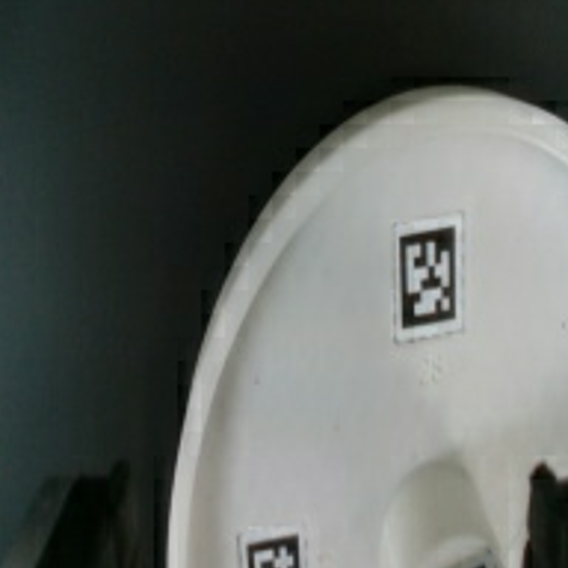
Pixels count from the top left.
> Depth to the spot at x=273, y=536, please. [metres] Digits only.
0.178
> Need depth of the spot at x=439, y=474 from the camera. [metres] Digits only.
0.176
> For this image, determine the depth of the spot at x=353, y=335. [metres] Digits only.
0.165
